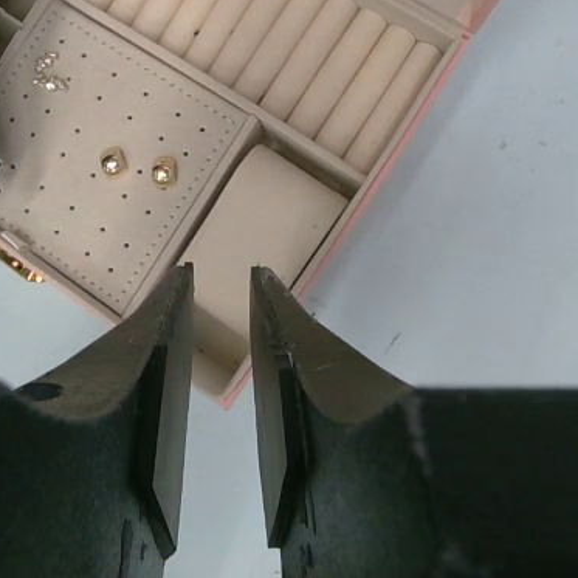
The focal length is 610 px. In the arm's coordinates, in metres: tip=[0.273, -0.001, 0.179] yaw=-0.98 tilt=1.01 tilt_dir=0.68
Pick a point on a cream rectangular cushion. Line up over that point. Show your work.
Cream rectangular cushion: at (258, 225)
Going straight down, the gripper lands at: (271, 279)
Offset right in the image: about 0.001 m
Offset up in the image: about 0.021 m
Image right, in the arm's axes = (cos(yaw), sin(yaw)) = (cos(-0.98), sin(-0.98)) = (0.557, -0.830)
Image up, in the arm's axes = (-sin(yaw), cos(yaw)) = (0.830, 0.557)
Move = offset right * image right + offset up * image up = 0.001 * (0.557, -0.830) + 0.021 * (0.830, 0.557) = (0.018, 0.011) m
Target = tip + move = (0.273, -0.001) + (0.018, 0.011) = (0.291, 0.010) m
Length of the move = sqrt(0.018^2 + 0.011^2) = 0.021 m
Lined up before the move (within 0.02 m)? 0.021 >= 0.02, so no
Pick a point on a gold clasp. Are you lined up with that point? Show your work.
Gold clasp: at (5, 256)
Going straight down, the gripper lands at: (271, 279)
Offset right in the image: about -0.106 m
Offset up in the image: about 0.010 m
Image right, in the arm's axes = (cos(yaw), sin(yaw)) = (cos(-0.98), sin(-0.98)) = (0.557, -0.830)
Image up, in the arm's axes = (-sin(yaw), cos(yaw)) = (0.830, 0.557)
Move = offset right * image right + offset up * image up = -0.106 * (0.557, -0.830) + 0.010 * (0.830, 0.557) = (-0.051, 0.094) m
Target = tip + move = (0.273, -0.001) + (-0.051, 0.094) = (0.222, 0.093) m
Length of the move = sqrt((-0.051)^2 + 0.094^2) = 0.107 m
Lined up (within 0.02 m)? 0.107 >= 0.02, so no
